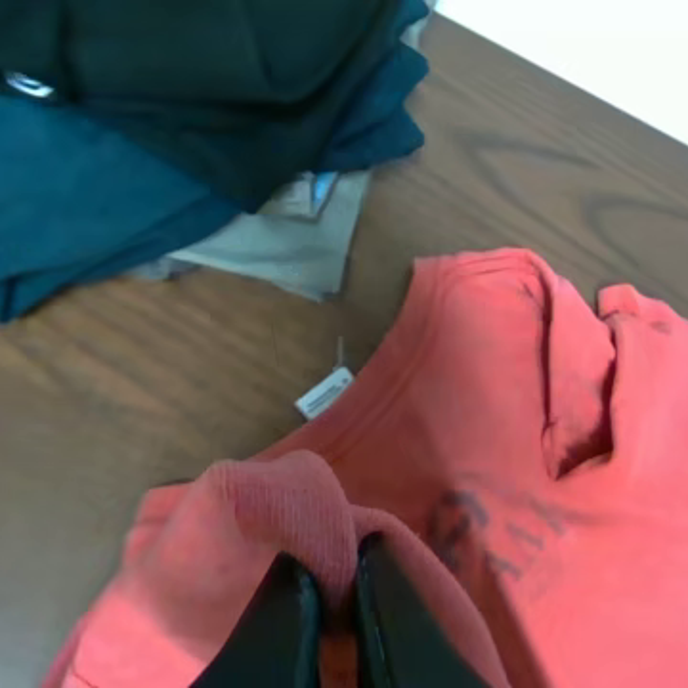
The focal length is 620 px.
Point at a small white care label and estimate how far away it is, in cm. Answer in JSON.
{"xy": [318, 400], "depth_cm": 30.0}
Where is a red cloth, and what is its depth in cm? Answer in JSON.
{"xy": [648, 499], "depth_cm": 32.6}
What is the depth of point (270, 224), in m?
0.297
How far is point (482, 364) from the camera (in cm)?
33.2
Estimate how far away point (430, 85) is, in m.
0.403
